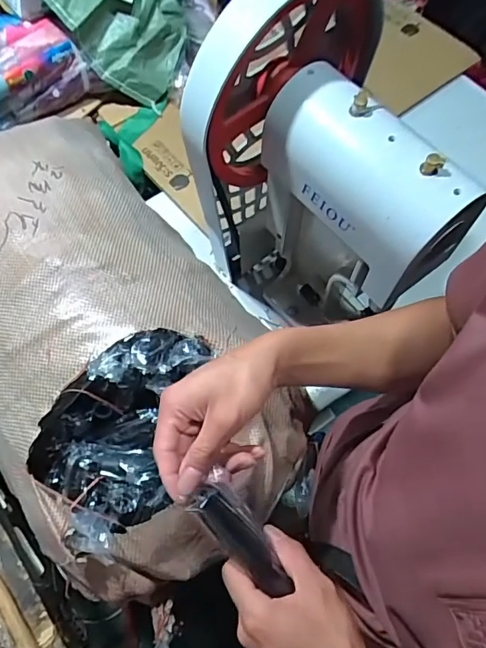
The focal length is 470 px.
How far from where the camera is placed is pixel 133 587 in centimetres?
52.1

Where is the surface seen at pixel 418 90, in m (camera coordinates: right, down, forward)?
(0.407, -0.541, 1.197)

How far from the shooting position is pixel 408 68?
1.153m

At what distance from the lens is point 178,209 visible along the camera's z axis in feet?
3.001

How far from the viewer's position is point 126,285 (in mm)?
587

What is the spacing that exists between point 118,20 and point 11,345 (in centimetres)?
67.7

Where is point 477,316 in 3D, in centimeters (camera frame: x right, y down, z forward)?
(17.4, -0.4, 36.8)

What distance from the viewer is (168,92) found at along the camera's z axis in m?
0.976

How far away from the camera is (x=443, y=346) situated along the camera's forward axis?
47.4 centimetres

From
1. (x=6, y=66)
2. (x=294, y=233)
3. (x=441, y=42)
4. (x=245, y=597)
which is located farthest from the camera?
(x=441, y=42)

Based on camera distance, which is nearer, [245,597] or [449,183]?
[245,597]

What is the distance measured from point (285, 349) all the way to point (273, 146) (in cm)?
29.7

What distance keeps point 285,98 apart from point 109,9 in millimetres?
544

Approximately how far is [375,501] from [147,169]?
766 mm

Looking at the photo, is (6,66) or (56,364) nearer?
(56,364)

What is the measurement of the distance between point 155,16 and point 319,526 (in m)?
0.937

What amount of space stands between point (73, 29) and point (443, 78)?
852 millimetres

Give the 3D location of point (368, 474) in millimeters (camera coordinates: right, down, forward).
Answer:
(118, 143, 440)

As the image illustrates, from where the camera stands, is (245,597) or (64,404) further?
(64,404)

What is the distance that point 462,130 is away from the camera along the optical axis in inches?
43.77

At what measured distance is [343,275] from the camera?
701 millimetres

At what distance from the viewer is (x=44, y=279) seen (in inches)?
22.34

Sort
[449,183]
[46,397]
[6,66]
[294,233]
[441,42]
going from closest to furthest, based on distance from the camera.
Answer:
[449,183], [46,397], [294,233], [6,66], [441,42]
